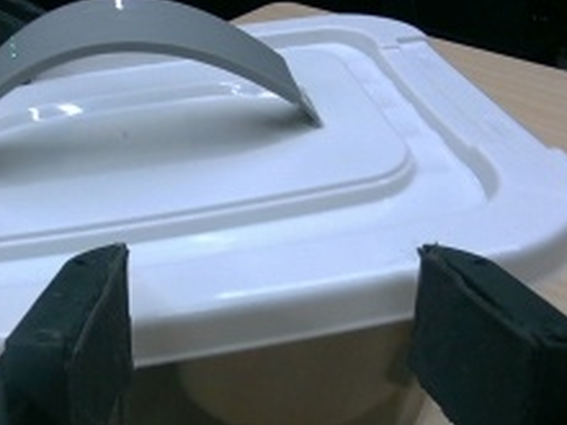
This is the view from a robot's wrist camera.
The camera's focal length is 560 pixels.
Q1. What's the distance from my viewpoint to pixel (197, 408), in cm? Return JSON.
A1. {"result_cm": 17.7}

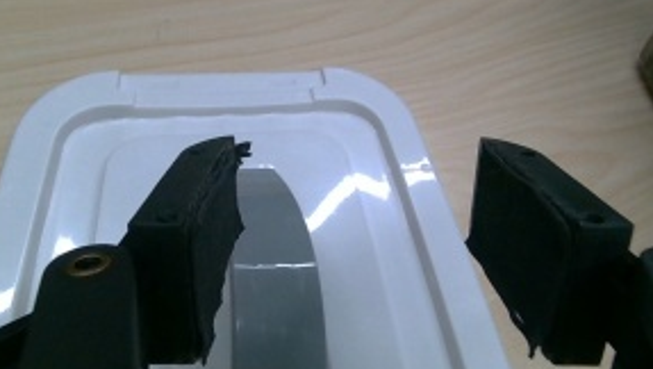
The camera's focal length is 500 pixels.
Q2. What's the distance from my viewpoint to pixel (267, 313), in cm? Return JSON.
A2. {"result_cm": 12.9}

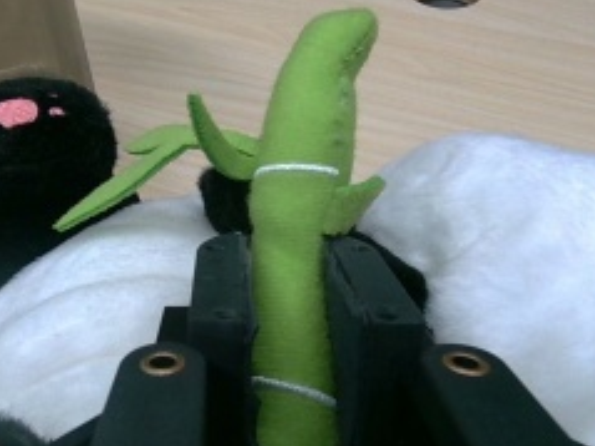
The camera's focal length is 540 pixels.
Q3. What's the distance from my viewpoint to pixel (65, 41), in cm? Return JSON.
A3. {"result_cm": 22.2}

